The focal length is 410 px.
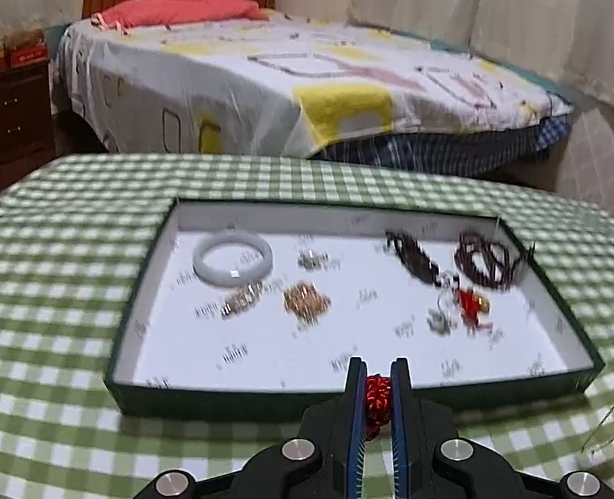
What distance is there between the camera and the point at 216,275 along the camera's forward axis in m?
0.32

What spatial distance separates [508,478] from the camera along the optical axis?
59 mm

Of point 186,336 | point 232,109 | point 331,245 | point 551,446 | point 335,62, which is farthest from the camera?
point 335,62

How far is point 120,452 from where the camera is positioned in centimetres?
20.0

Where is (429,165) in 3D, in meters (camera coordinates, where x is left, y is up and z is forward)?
(-0.276, 0.197, 0.891)

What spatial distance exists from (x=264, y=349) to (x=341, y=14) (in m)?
2.49

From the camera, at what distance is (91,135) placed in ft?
6.32

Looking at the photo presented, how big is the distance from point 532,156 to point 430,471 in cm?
183.9

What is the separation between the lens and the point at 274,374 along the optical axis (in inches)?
10.14

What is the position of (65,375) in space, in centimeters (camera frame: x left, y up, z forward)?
(17.3, -8.2, 23.8)

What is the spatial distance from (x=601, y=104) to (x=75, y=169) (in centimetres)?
183.4

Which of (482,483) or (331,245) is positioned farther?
(331,245)

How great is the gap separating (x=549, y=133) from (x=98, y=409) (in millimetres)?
1625

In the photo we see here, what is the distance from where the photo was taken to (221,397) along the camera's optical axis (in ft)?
0.68

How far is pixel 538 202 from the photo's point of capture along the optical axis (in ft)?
1.87

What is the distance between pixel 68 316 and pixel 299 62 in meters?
0.72

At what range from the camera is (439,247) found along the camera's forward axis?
0.40 meters

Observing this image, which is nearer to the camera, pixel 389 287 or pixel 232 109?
pixel 389 287

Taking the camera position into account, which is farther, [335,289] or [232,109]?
[232,109]

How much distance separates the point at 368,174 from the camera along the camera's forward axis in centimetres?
57.2

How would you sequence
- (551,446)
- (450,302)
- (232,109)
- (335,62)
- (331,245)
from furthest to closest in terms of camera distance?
(335,62) > (232,109) > (331,245) > (450,302) > (551,446)

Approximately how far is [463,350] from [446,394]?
74 millimetres

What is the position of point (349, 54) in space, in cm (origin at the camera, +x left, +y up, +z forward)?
(-10.1, 55.0, 104.8)
